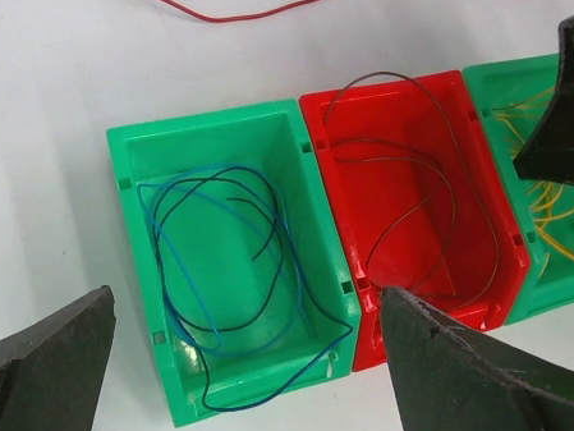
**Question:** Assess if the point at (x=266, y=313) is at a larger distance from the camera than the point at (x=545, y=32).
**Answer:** No.

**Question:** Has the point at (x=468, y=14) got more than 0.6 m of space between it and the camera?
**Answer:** No.

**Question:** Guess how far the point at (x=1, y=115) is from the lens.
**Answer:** Close to 0.350 m.

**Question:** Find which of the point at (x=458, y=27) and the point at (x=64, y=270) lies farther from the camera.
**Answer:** The point at (x=458, y=27) sits farther back.

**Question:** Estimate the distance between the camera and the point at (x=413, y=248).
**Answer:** Looks like 0.397 m.

